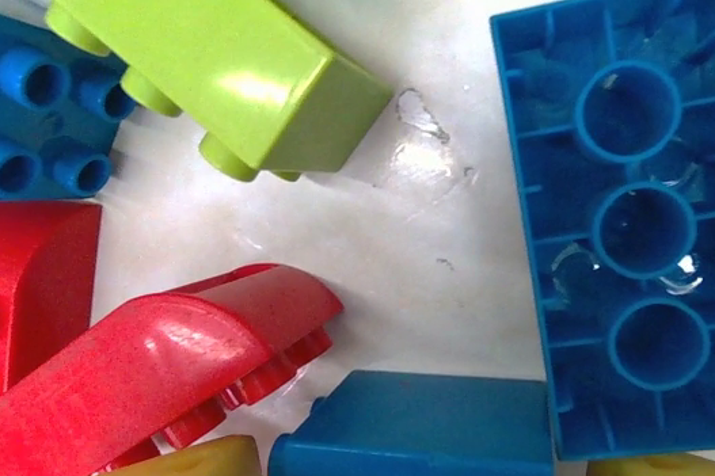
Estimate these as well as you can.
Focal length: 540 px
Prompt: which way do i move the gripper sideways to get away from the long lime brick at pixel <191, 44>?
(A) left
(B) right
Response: B

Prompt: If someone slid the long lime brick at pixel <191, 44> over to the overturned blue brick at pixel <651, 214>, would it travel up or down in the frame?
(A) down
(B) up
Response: A

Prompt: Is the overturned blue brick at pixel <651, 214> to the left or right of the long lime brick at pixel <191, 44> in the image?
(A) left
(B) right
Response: B

